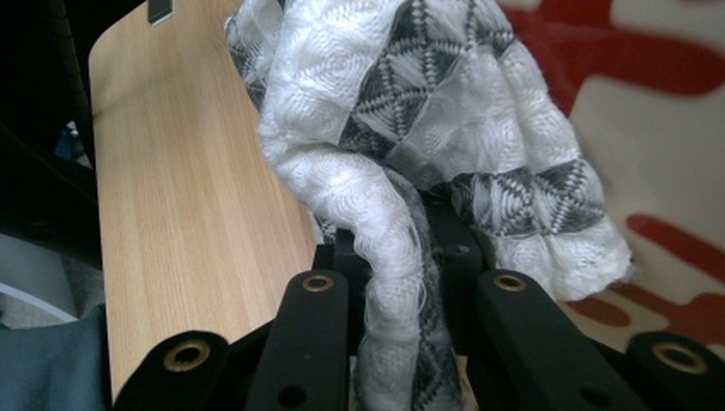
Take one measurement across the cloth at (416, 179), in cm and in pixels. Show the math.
True span: about 5.8 cm
Opposite edges: (317, 218), (568, 122)
Span in the image = sqrt((568 - 317)^2 + (218 - 122)^2) = 269 px
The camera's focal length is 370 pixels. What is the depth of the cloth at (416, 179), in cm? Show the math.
Depth = focal length * true span / span in the image = 370 * 5.8 / 269 = 8.0 cm
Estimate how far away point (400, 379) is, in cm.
7.0
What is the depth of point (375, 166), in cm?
8.0
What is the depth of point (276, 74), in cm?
7.8
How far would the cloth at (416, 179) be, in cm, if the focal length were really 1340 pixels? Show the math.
Depth = focal length * true span / span in the image = 1340 * 5.8 / 269 = 28.9 cm
